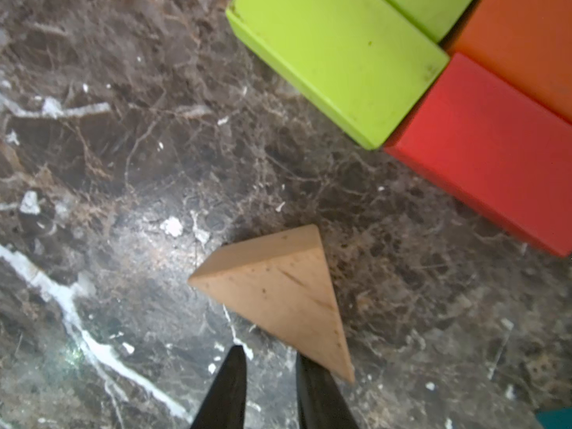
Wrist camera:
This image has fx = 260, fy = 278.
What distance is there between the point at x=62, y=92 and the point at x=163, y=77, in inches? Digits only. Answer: 1.7
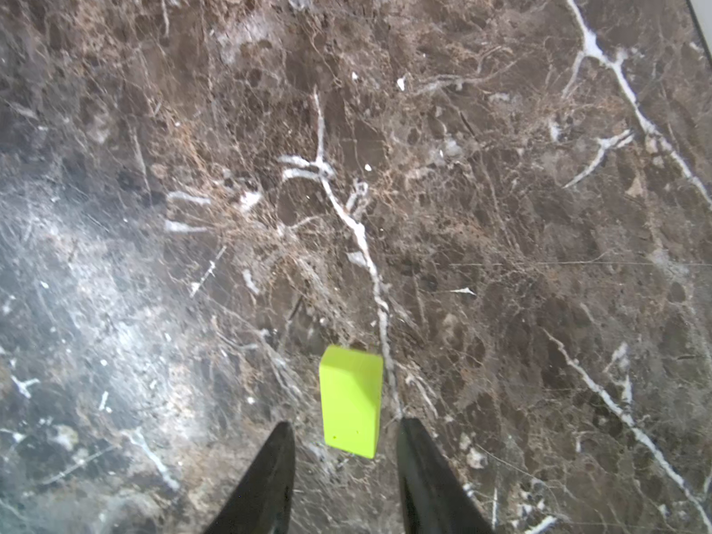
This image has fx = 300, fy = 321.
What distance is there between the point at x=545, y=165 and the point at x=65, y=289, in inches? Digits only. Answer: 12.5
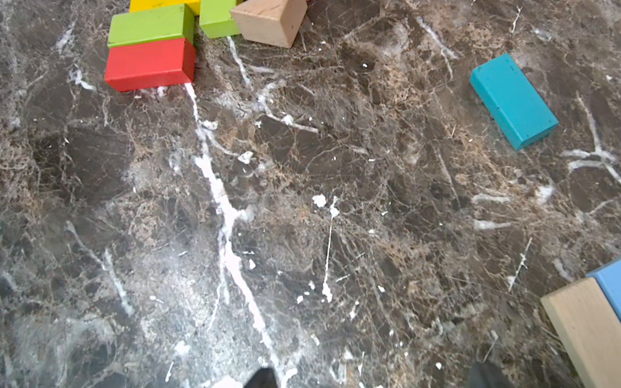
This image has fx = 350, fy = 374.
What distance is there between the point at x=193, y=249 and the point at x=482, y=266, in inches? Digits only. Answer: 7.4
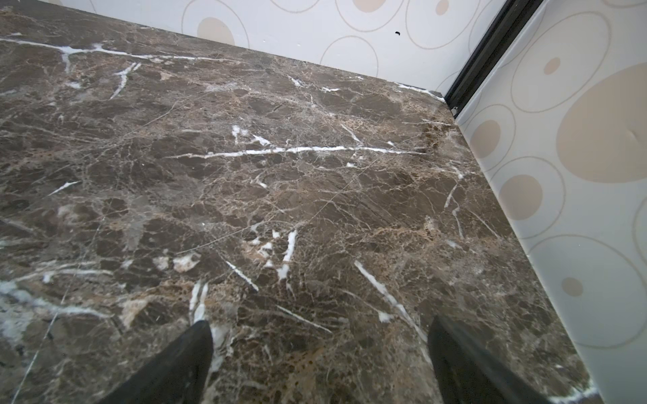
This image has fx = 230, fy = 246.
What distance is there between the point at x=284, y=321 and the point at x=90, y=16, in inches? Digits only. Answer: 17.5
